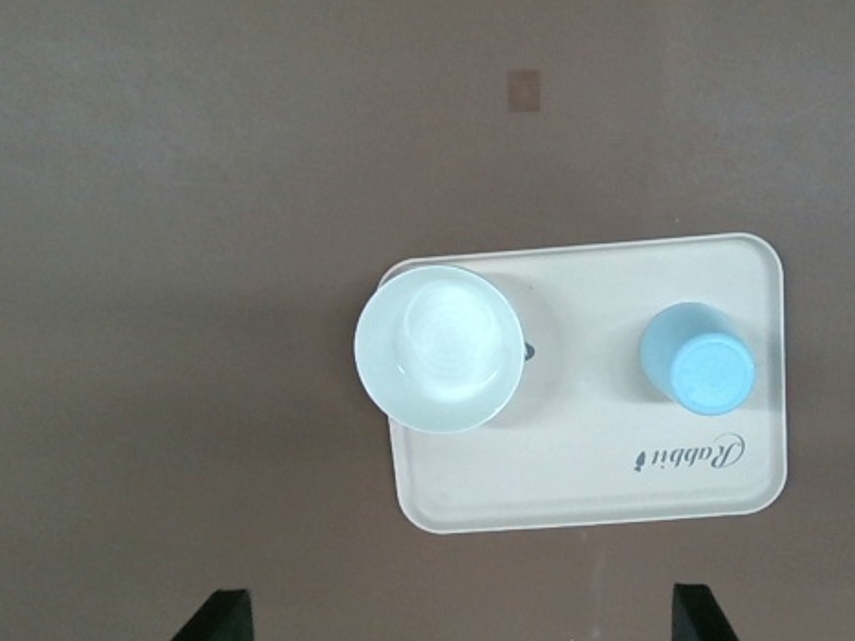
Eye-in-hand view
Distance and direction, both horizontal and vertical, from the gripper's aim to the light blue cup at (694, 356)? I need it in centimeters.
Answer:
right by 12.6, up by 2.2
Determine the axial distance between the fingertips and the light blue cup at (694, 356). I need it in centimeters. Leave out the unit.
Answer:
28.7
